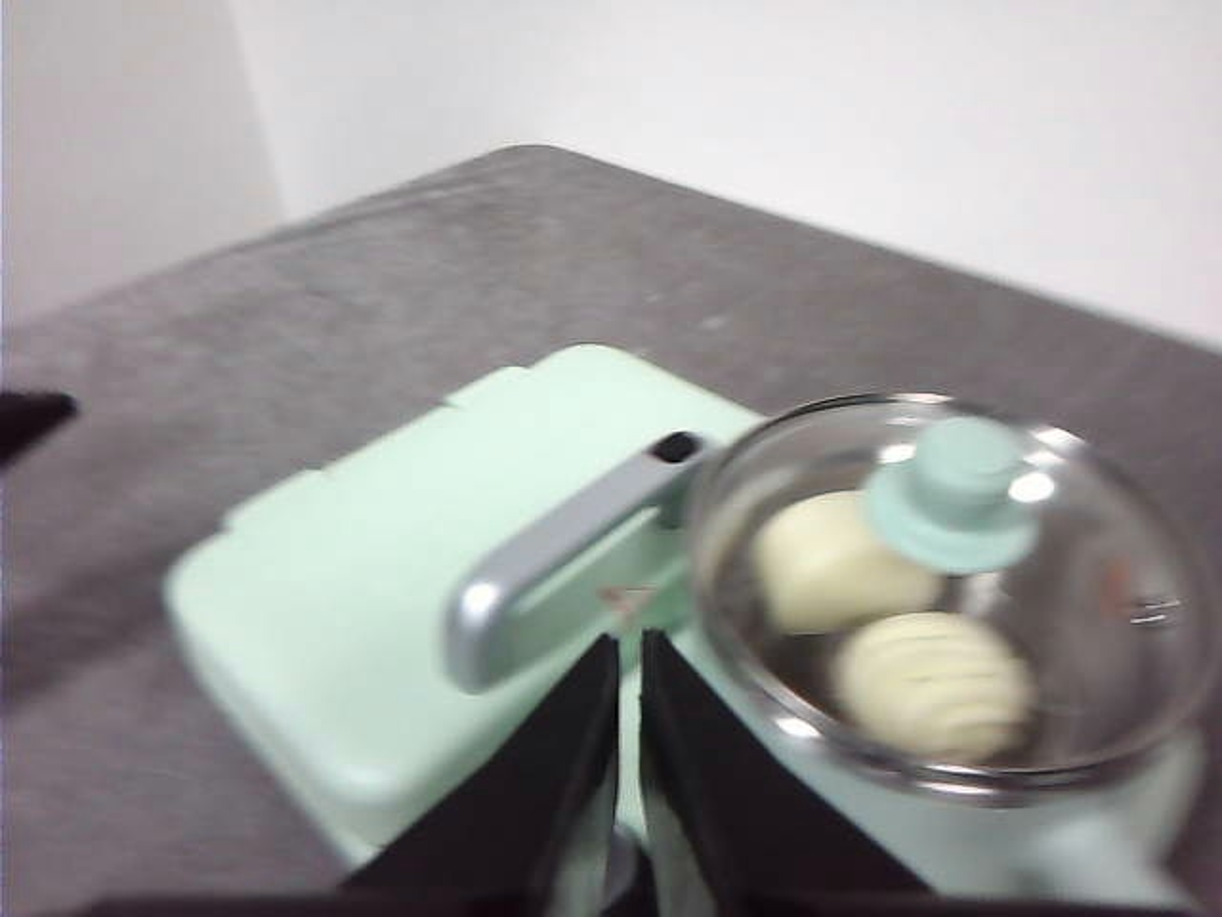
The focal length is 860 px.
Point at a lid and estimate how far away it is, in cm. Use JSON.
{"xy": [1070, 633], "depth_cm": 28.8}
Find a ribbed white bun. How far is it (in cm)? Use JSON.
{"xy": [936, 684], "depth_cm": 26.2}
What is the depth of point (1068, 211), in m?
0.650
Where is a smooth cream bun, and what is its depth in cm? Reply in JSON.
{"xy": [825, 562], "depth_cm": 30.3}
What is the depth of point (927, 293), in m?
0.690
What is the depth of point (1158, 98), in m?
0.576
